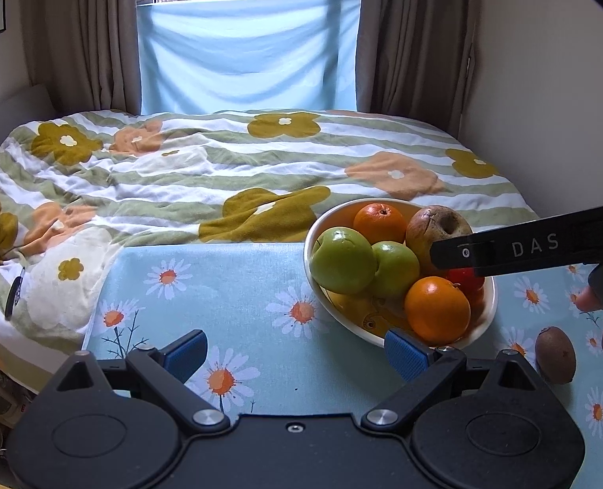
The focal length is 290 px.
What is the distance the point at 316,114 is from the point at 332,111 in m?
0.147

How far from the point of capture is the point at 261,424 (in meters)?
0.057

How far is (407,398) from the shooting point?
6.6cm

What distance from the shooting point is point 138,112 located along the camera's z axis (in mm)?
1280

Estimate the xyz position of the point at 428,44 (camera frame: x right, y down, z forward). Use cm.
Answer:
(60.1, -96.3, 106.4)

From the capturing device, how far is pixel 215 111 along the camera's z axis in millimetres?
1380

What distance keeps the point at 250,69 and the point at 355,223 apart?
1334 mm

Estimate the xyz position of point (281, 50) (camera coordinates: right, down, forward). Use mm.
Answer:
(-91, -970, 1228)

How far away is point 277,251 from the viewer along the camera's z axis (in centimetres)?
31.7

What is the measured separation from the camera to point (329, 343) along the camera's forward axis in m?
0.239

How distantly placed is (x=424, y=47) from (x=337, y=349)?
1.439 meters

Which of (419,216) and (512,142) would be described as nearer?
(419,216)

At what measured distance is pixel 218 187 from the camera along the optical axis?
75.4 cm

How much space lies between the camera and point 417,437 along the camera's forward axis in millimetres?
49

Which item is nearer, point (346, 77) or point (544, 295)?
point (544, 295)

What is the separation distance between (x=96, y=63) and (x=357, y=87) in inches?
51.30

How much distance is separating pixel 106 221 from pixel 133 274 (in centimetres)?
49.2

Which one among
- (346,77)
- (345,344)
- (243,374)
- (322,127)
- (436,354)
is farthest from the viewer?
(346,77)

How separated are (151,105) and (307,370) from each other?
5.293ft

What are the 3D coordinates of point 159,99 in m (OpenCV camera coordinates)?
(-0.744, -0.791, 1.301)

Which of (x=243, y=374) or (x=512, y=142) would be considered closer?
(x=243, y=374)

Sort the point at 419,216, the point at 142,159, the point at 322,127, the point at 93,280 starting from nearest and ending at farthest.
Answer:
the point at 419,216
the point at 93,280
the point at 142,159
the point at 322,127

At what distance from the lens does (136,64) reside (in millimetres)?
1099
